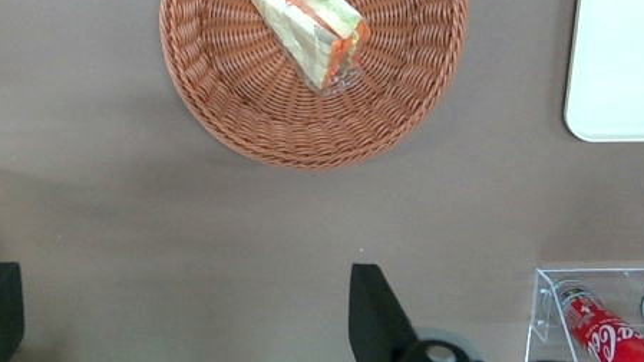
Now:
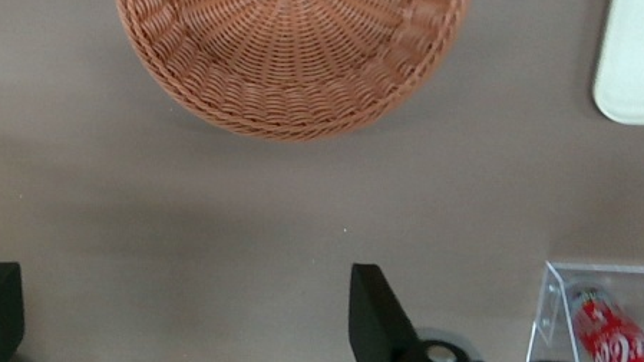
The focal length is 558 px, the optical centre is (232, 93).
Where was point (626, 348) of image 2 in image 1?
[613, 335]
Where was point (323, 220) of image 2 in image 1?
[341, 242]
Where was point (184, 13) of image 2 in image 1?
[217, 61]
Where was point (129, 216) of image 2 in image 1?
[163, 249]
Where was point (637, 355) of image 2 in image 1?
[623, 339]
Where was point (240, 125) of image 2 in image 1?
[273, 157]
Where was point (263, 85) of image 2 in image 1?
[287, 122]
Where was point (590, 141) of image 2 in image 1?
[565, 159]
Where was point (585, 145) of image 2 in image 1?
[562, 163]
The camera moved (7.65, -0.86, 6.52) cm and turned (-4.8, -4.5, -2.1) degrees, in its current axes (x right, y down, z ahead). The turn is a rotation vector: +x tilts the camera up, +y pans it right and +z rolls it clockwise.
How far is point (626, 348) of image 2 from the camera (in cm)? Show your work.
Same point in image 1: (613, 335)
Lens distortion: small
With the camera's turn undone = (613, 335) rotated by (4.8, 4.5, 2.1) degrees = (658, 308)
Shift in y = 308 - 348 = -40 px
Pixels from centre = 308 - 93 = 215 px
Depth = (focal length * move down - pixels from centre * move ahead) / shift = (558 * (-0.86) - 215 * 6.52) / (-40) = (-479.88 - 1401.8) / (-40) = -1881.68 / (-40) = 47.0 cm
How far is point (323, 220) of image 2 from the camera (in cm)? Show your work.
Same point in image 1: (341, 242)
Lens distortion: small
With the camera's turn undone = (341, 242) rotated by (4.8, 4.5, 2.1) degrees = (380, 200)
Shift in x = 380 - 323 = 57 px
Pixels from centre = 380 - 232 = 148 px
Depth = (focal length * move right - pixels from centre * move ahead) / shift = (558 * 7.65 - 148 * 6.52) / 57 = (4268.7 - 964.96) / 57 = 3303.74 / 57 = 58.0 cm
